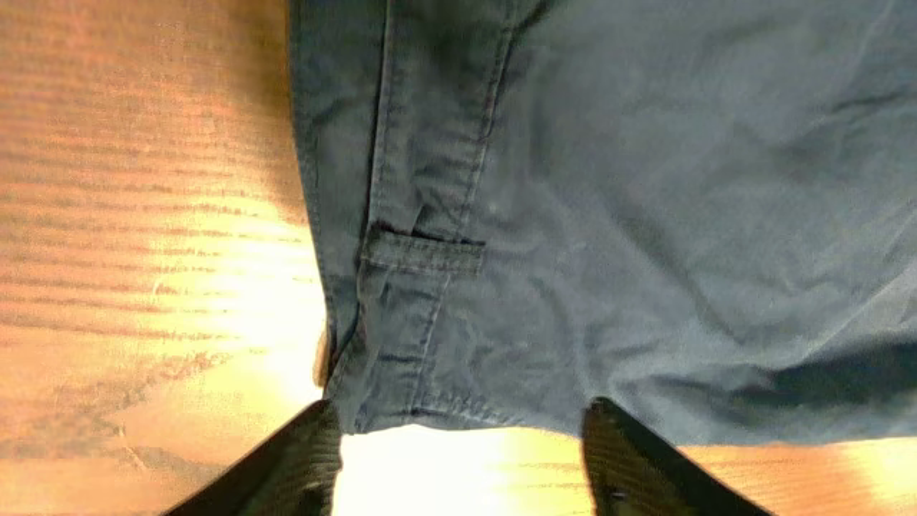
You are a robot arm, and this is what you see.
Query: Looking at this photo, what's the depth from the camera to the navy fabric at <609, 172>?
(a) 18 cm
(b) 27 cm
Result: a
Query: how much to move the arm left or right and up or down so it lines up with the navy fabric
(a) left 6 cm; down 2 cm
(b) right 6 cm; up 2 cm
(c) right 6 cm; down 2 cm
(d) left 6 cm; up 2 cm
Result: b
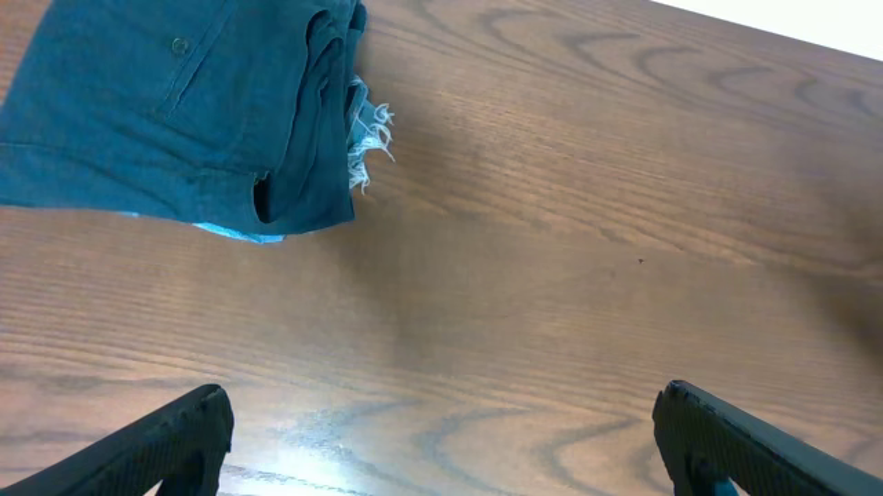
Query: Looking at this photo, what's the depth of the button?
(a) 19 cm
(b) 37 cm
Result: b
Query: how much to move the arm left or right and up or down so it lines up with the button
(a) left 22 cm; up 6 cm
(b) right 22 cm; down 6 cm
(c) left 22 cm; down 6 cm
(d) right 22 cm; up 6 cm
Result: a
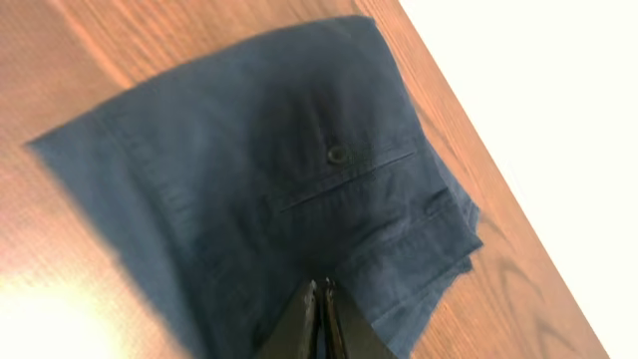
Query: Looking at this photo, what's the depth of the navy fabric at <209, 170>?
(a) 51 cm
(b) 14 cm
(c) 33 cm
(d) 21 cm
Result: d
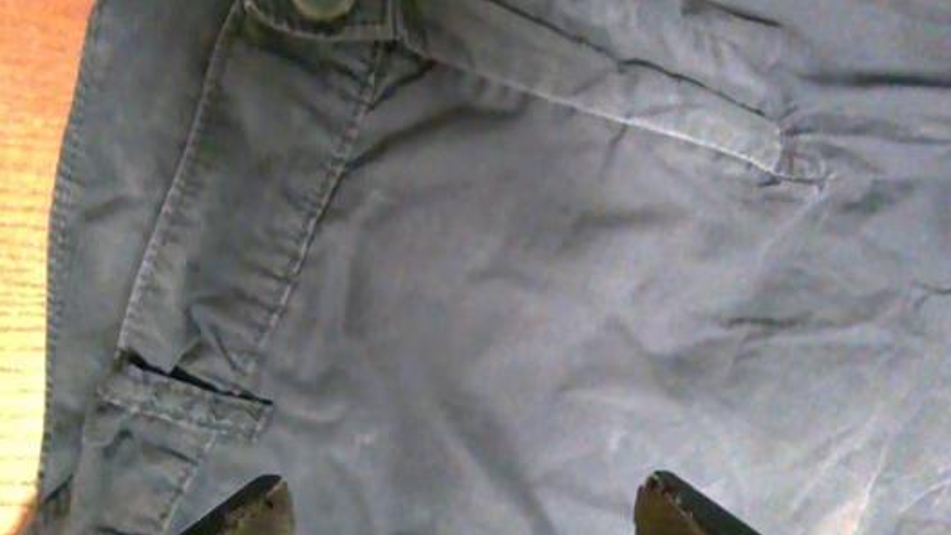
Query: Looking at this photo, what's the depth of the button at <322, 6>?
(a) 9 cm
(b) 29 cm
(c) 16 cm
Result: c
